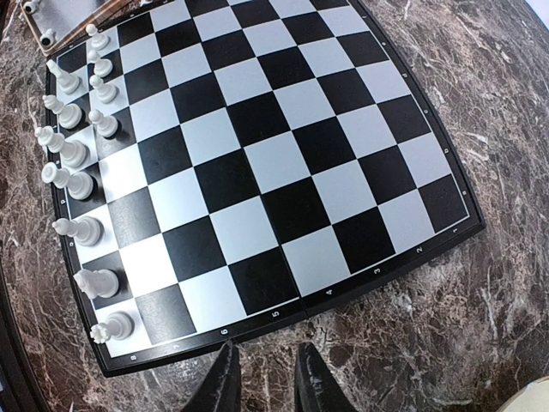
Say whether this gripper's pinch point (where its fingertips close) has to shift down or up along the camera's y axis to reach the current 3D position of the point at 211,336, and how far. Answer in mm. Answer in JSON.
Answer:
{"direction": "down", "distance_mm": 24}

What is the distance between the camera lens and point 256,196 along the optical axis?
6.78 inches

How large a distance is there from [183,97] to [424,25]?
9.16 inches

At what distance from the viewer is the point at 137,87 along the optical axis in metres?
0.187

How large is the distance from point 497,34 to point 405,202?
10.21 inches

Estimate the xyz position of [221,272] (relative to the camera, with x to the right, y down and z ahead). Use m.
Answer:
(-0.026, 0.038, 0.165)

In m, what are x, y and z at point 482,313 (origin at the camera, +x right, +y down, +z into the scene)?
(0.164, 0.082, 0.172)

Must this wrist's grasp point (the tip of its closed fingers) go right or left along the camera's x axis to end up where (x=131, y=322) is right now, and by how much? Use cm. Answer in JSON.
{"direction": "left", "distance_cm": 8.4}

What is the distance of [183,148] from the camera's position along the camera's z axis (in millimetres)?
178

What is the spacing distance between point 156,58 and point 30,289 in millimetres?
208

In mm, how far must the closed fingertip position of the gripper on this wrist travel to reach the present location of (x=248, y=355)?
90

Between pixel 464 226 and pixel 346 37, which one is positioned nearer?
pixel 464 226

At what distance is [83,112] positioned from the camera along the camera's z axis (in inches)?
7.29

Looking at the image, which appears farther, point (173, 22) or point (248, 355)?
point (173, 22)

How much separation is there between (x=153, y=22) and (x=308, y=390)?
0.263m

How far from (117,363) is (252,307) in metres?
0.098

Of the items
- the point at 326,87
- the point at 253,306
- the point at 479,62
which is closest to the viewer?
the point at 253,306

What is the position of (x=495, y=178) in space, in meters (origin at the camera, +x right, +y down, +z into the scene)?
(0.188, -0.023, 0.191)

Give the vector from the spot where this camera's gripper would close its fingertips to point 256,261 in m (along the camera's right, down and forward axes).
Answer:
(-0.006, -0.021, 0.072)

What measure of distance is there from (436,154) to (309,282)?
12.1 centimetres

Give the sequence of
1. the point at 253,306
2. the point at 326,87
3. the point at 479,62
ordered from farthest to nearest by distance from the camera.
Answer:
the point at 479,62, the point at 326,87, the point at 253,306

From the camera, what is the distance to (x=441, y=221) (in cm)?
16.9

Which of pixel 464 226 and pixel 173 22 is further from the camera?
pixel 173 22

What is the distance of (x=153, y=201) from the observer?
0.172 metres

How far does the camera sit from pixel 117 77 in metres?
0.190

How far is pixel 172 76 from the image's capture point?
188 mm

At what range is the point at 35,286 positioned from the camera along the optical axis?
0.178 m
